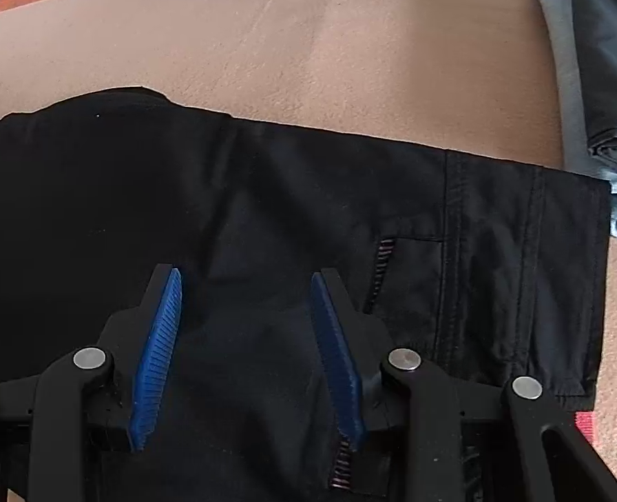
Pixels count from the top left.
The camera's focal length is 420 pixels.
Please determine how far apart the peach blanket near <377, 46> and the spot at <130, 322> are.
Roughly 26.6 cm in a straight line.
Please determine how far apart the spot at <410, 223> and the spot at <183, 456> are.
Roughly 14.8 cm in a straight line.
Please determine how far apart the spot at <440, 98> and the spot at <326, 391> are.
Roughly 18.8 cm in a straight line.
Please determine how far apart the spot at <308, 387> and the spot at <330, 141> are.
Roughly 12.3 cm in a straight line.
Could you estimate how far the peach blanket near <377, 46> is from the camera?
Its depth is about 27.9 cm.
Need depth of the spot at <326, 391> from the camera.
It's about 17.9 cm away.
I need to know if the spot at <130, 322> is closer than 20 cm to the camera.
yes
Depth order question: does the spot at <183, 456> come after the spot at <440, 98> going away from the camera?
no
